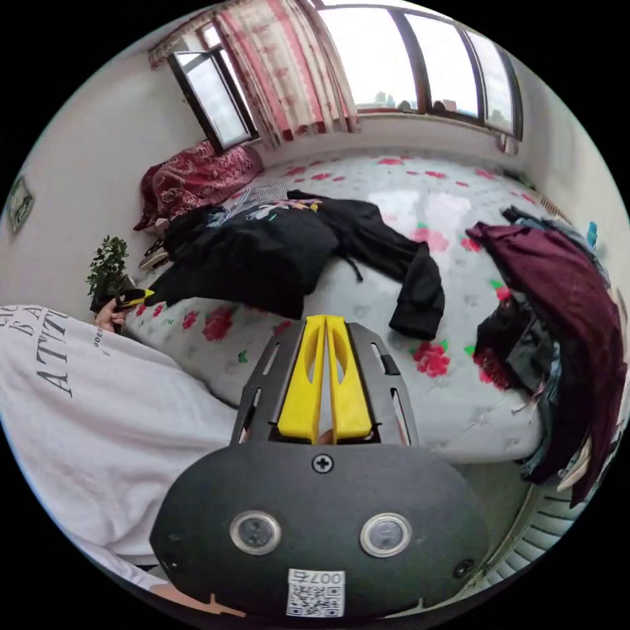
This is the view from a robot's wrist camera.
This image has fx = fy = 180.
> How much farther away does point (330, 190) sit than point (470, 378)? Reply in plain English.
About 57.8 cm further away.
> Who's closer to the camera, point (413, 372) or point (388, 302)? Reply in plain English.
Looks like point (413, 372).
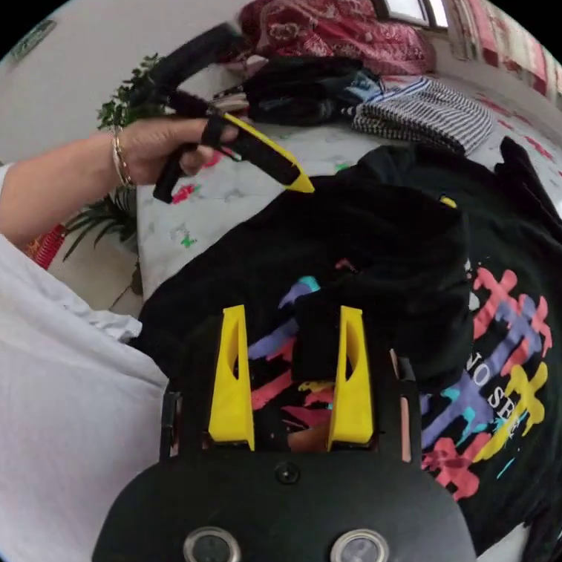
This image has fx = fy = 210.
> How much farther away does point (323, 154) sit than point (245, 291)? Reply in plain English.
About 15.3 cm further away.
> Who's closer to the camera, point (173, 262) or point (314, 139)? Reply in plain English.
Looks like point (173, 262).
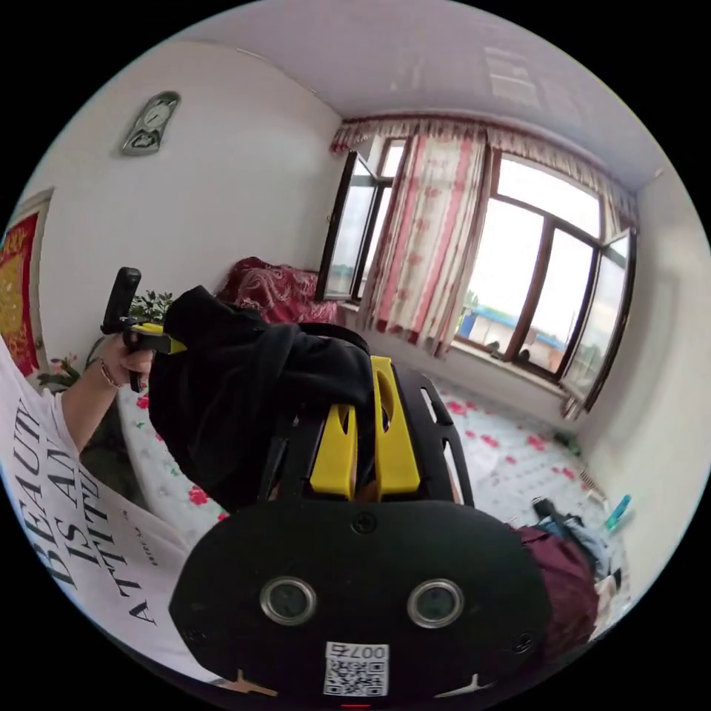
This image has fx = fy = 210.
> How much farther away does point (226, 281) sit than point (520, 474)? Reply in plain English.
About 53.6 cm further away.
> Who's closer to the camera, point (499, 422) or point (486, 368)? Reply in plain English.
Looks like point (499, 422).
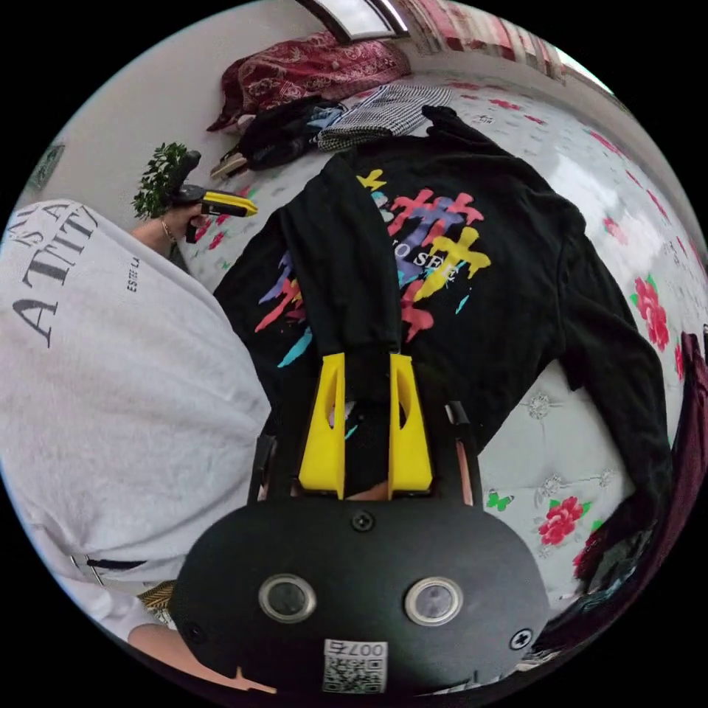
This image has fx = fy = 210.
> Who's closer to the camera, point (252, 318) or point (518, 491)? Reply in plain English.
Looks like point (518, 491).
